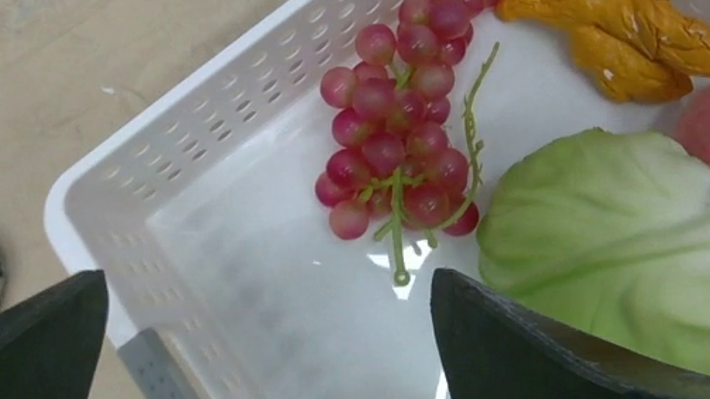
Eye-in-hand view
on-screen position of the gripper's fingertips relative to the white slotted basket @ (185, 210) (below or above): below
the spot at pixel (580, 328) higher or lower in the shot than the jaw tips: lower
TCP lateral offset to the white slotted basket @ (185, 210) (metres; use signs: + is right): -0.039
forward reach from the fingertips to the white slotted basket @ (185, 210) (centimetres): 11.5
